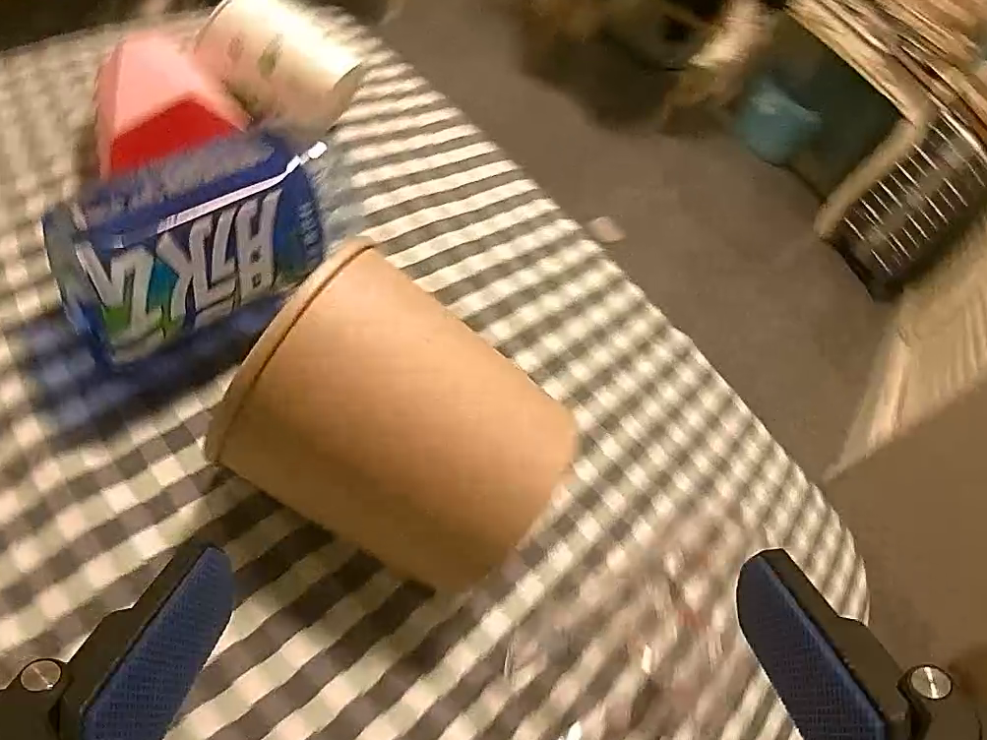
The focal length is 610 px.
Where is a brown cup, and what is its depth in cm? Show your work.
Position in the image: (391, 422)
Edge pixels: (268, 334), (527, 533)
Apparent size = √((527 − 268)² + (533 − 334)²) = 327 px
True size ≈ 8.6 cm
Depth = focal length × true size ÷ apparent size = 610 × 8.6 ÷ 327 = 16.0 cm
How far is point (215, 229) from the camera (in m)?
0.178
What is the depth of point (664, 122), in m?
1.885
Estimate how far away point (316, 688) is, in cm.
16.9
